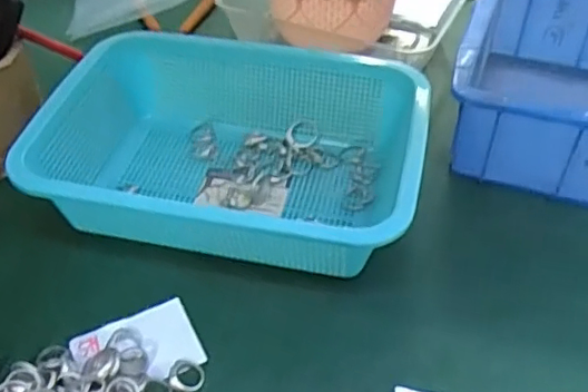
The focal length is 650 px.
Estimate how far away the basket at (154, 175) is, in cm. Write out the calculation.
Edge pixels: (9, 148), (415, 215)
Physical size ≈ 30.6 cm
Size in the image = sqrt((415 - 9)^2 + (215 - 148)^2) = 411 px
Distance from the camera = focal length * physical size / size in the image = 650 * 30.6 / 411 = 48.4 cm
